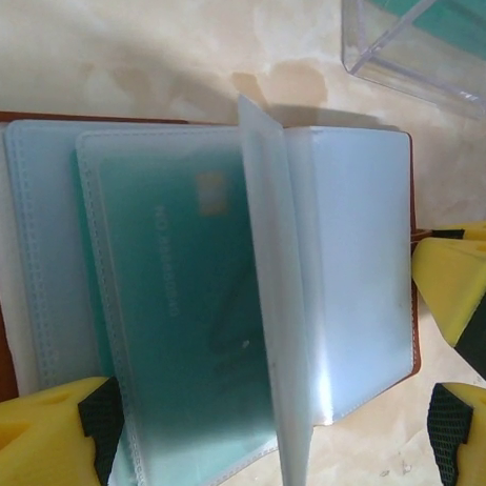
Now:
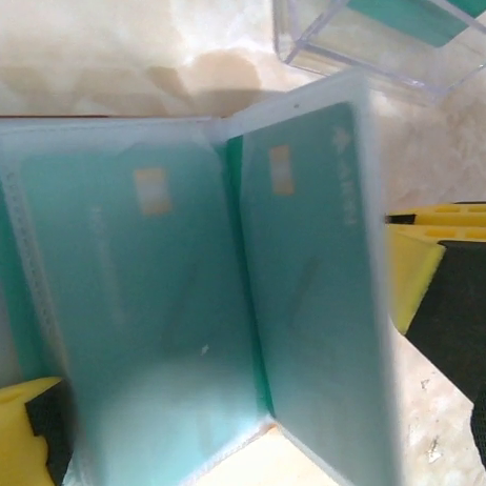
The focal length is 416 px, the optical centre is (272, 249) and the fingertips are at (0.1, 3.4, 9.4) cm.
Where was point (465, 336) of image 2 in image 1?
out of view
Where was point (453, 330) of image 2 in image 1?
out of view
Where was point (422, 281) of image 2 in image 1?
[474, 295]
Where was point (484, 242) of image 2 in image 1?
out of view
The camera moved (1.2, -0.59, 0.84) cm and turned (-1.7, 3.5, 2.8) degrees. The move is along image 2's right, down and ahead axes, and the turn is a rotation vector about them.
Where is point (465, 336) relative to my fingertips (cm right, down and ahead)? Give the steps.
Same point in image 1: out of view, so can't triangulate
Depth by eye ≈ 13.2 cm
Right of the camera = (x - centre x) · depth / focal length = (465 - 272) · 13.2 / 416 = 6.1 cm
Down from the camera = (y - centre y) · depth / focal length = (336 - 249) · 13.2 / 416 = 2.8 cm
From the fingertips = (right, down, depth) - fingertips = (6.1, 2.8, 13.2) - (0.1, 3.4, 9.4) = (6.0, -0.6, 3.8) cm
Between the fingers? no
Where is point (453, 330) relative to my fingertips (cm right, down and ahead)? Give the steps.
Same point in image 1: out of view, so can't triangulate
Depth by eye ≈ 13.4 cm
Right of the camera = (x - centre x) · depth / focal length = (453 - 272) · 13.4 / 416 = 5.8 cm
Down from the camera = (y - centre y) · depth / focal length = (330 - 249) · 13.4 / 416 = 2.6 cm
From the fingertips = (right, down, depth) - fingertips = (5.8, 2.6, 13.4) - (0.1, 3.4, 9.4) = (5.7, -0.8, 4.0) cm
Between the fingers? no
